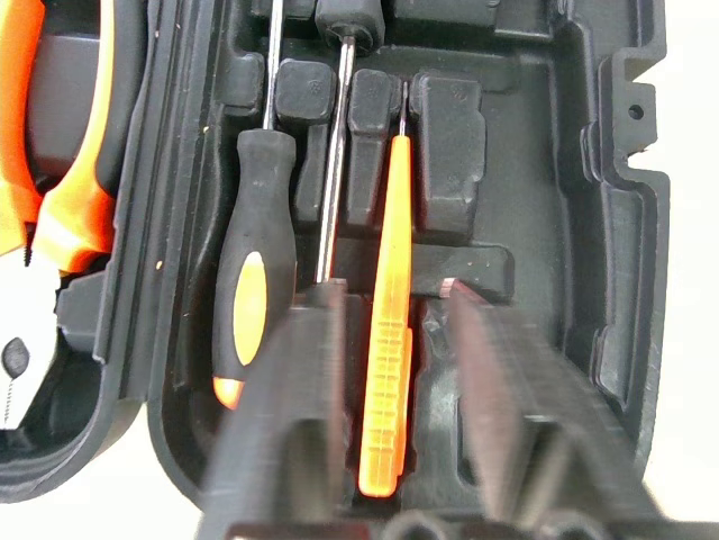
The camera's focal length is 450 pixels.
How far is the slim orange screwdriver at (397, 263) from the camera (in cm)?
13.0
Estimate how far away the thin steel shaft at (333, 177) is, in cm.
14.5
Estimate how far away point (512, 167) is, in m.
0.154
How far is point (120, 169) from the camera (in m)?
0.131
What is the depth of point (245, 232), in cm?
12.9
